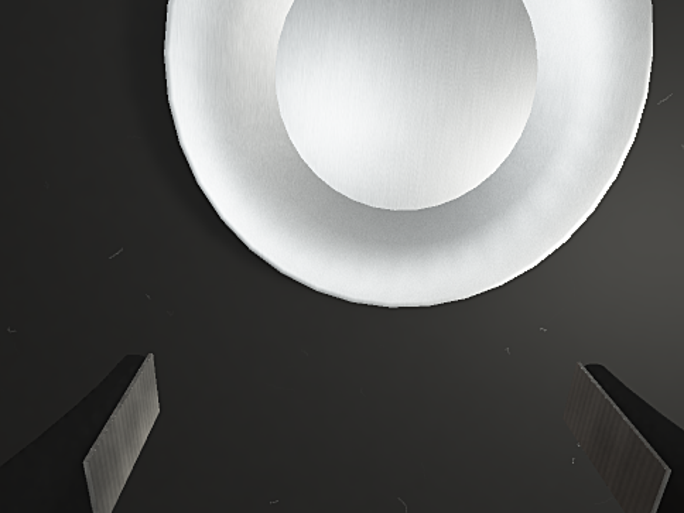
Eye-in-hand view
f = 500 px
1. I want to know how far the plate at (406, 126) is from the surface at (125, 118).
About 5.9 in.
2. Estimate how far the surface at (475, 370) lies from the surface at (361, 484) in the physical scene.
About 4.2 in.
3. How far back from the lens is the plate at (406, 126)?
About 10.6 in.
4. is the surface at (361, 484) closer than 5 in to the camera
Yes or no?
No.
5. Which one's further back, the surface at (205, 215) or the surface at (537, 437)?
The surface at (537, 437).
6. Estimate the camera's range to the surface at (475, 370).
About 12.3 in.
